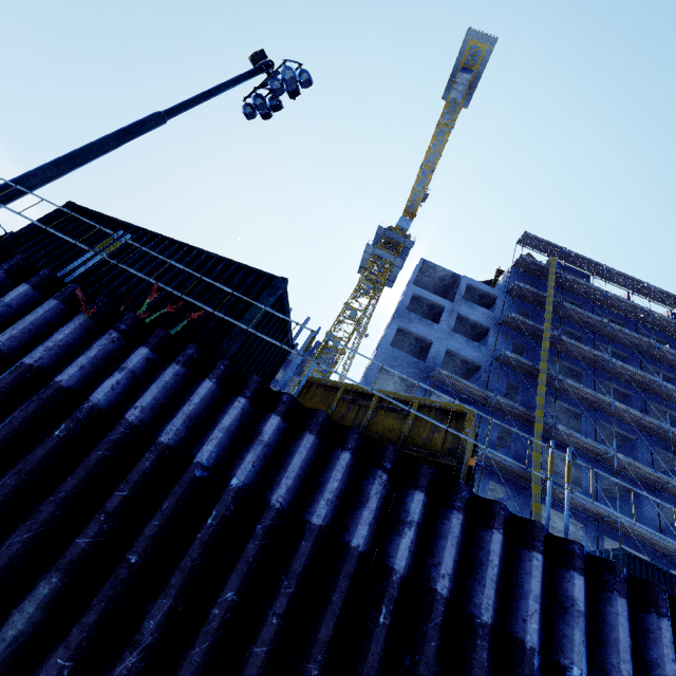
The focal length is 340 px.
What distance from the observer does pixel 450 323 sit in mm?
27203

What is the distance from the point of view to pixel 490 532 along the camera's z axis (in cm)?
402

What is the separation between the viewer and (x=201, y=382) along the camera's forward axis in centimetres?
442

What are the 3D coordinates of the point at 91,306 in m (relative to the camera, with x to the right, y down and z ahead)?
(-3.44, -0.44, 4.72)

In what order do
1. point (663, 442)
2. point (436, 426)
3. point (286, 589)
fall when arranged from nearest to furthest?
point (286, 589), point (436, 426), point (663, 442)

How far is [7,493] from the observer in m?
3.42

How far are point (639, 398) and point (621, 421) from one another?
3.70 meters

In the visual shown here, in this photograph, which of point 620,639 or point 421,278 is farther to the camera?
point 421,278

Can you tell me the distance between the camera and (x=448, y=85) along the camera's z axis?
39906mm

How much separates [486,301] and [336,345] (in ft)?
54.9

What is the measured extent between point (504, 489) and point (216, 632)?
862 inches

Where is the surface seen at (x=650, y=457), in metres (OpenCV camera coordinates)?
(21.73, 8.35, 23.53)

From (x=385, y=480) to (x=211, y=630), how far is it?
2.22 metres

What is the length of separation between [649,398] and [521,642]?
32196 mm

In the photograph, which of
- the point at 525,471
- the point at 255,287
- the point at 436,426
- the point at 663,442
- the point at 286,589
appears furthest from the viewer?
the point at 663,442

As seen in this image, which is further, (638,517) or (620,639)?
(638,517)

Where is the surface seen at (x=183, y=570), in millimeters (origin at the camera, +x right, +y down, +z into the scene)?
(-1515, 2280, 3309)

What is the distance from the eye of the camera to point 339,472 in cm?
407

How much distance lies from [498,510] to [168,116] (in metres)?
11.7

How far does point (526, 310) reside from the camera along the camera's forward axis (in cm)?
2967

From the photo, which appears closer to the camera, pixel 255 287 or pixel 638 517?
pixel 255 287

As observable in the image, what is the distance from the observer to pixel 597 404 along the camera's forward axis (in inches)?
958

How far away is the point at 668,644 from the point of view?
368 cm
